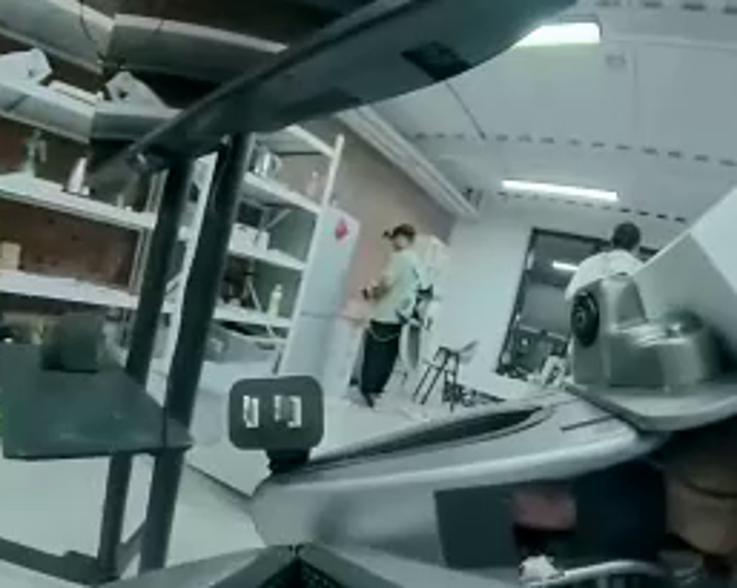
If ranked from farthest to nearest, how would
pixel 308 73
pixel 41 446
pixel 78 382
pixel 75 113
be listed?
pixel 75 113 → pixel 78 382 → pixel 41 446 → pixel 308 73

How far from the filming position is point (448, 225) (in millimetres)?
6421

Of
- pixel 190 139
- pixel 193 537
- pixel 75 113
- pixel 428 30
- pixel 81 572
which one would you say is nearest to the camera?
pixel 428 30

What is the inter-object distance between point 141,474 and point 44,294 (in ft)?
3.008

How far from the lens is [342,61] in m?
0.264

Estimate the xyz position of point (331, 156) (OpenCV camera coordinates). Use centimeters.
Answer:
(-24.1, -96.5, 299.3)

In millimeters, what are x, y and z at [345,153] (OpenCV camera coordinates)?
(-198, -1369, 4178)

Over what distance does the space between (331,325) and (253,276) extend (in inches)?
29.88

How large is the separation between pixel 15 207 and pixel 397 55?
2.462m

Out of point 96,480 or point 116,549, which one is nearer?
point 116,549

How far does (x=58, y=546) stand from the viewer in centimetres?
86.5

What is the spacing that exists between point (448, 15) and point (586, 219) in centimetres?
622.5

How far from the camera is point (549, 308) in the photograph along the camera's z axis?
18.993 ft

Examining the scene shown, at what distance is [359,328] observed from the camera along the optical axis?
3943 mm

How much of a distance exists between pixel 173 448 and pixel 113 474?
0.418 meters

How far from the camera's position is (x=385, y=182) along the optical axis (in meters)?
4.855

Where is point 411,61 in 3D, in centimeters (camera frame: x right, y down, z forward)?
(2.9, -14.1, 25.5)

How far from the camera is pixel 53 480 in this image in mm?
1146

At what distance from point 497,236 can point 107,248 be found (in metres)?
5.006

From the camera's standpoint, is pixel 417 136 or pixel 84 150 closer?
pixel 84 150

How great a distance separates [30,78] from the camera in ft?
4.653

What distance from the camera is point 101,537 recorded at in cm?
73.3

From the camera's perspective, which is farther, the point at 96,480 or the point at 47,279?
the point at 47,279
